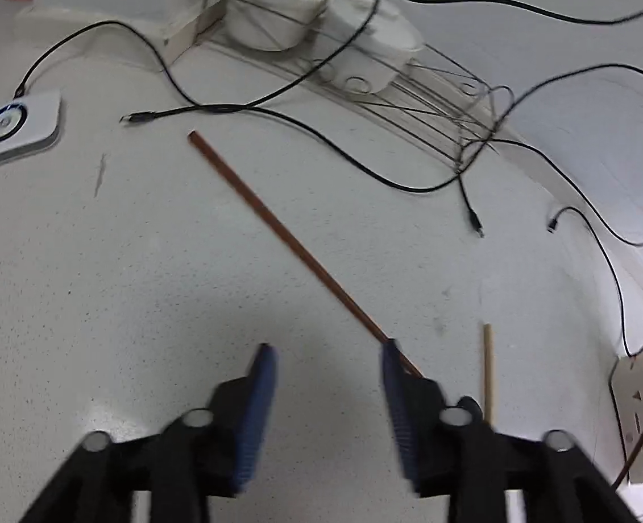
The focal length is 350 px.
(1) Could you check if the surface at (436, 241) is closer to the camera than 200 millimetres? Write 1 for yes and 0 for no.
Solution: 0
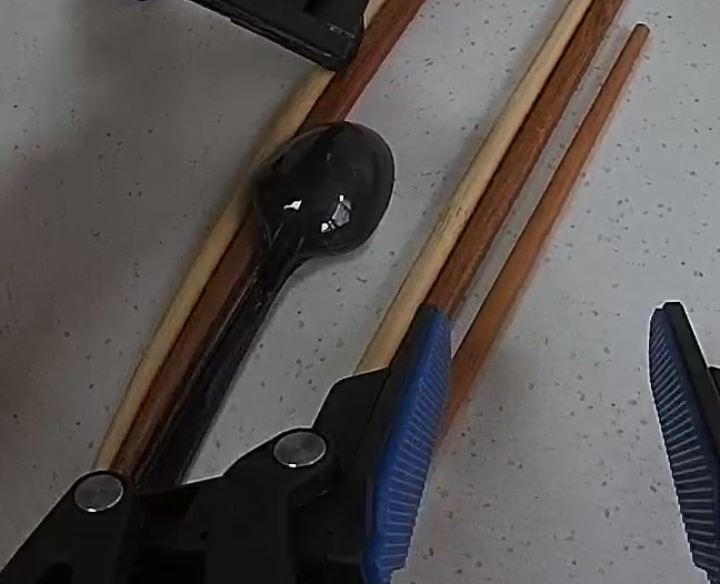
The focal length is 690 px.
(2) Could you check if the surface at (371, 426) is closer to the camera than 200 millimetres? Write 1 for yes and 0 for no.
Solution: 1
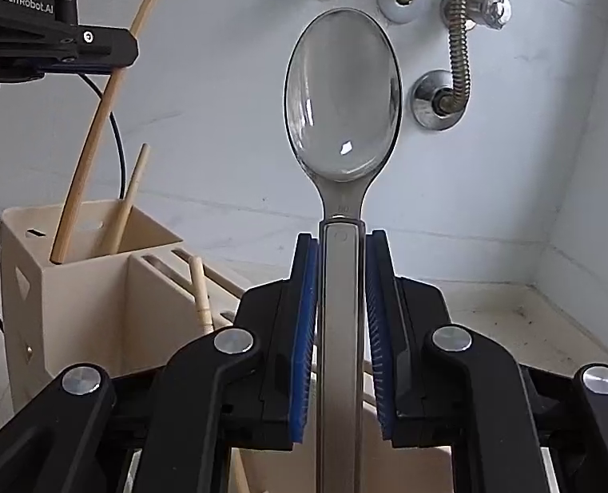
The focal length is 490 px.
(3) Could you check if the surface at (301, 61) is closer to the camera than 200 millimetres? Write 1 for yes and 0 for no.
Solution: 1
